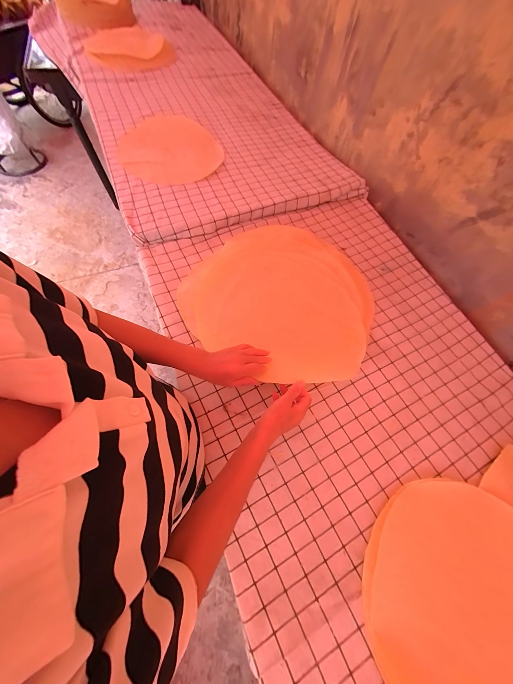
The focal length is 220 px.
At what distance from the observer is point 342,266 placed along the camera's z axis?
636 mm

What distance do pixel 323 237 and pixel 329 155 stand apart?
16.16 inches

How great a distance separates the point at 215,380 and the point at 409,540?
1.526 feet

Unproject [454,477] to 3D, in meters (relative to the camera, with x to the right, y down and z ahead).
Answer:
(0.412, 0.282, 0.456)

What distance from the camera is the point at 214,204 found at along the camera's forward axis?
692mm

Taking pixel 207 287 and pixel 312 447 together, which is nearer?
pixel 312 447

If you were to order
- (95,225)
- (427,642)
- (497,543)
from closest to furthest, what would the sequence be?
(427,642) → (497,543) → (95,225)

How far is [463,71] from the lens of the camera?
1.723ft

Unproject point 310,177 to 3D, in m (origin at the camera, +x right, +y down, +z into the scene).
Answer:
(0.189, -0.578, 0.771)

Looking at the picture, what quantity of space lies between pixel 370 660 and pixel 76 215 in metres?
2.450

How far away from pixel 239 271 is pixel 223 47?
145.8cm

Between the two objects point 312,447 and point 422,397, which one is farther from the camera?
point 422,397

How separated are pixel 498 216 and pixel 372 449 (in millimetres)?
648

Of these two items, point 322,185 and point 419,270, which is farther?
point 322,185

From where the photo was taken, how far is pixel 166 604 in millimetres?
188

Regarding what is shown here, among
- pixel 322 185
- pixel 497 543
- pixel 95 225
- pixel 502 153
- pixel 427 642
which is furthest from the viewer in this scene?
pixel 95 225

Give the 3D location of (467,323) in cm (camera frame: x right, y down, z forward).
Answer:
(58.4, -5.1, 60.7)

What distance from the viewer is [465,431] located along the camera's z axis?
0.496 meters

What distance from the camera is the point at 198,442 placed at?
411 mm

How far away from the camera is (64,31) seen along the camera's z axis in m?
1.130

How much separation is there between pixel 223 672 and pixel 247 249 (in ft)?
4.967

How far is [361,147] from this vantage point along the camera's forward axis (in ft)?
2.626

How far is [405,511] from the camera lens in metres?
0.424
